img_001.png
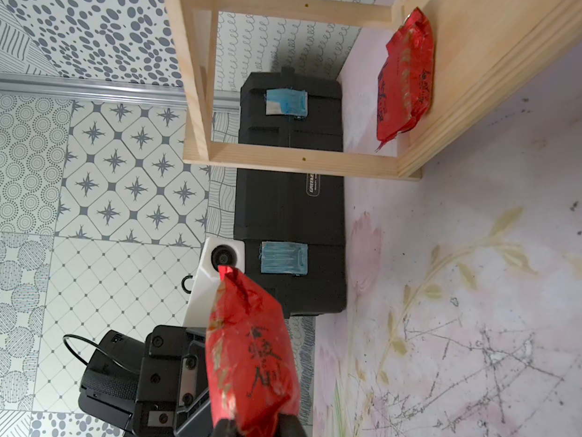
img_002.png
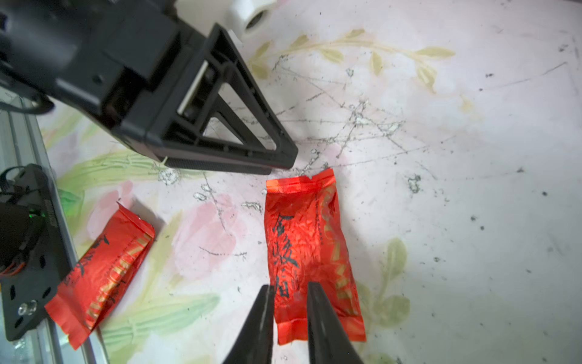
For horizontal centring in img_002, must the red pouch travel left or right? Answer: Right
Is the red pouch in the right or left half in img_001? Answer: Right
